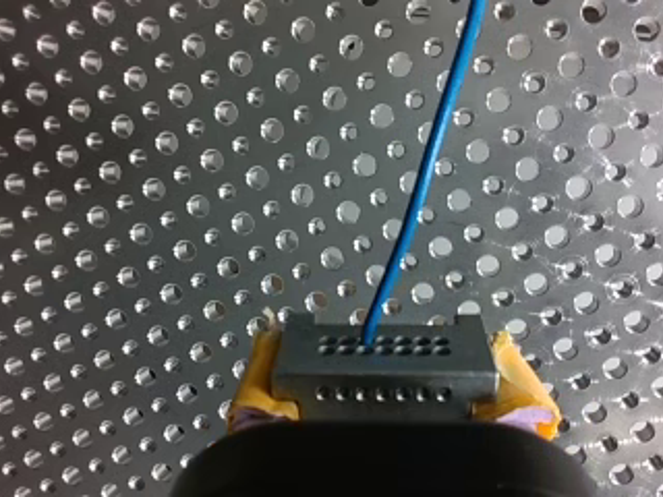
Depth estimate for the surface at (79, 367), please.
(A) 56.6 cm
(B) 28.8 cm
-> B
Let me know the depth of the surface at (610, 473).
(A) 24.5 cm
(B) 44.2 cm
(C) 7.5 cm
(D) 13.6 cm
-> A
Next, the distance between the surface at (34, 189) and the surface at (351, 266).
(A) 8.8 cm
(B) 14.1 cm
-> B
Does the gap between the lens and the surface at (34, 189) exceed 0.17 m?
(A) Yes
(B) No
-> A
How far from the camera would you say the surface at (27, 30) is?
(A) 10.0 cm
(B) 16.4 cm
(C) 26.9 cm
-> C
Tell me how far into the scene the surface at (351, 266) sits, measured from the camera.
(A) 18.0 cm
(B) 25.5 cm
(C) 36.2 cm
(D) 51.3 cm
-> B
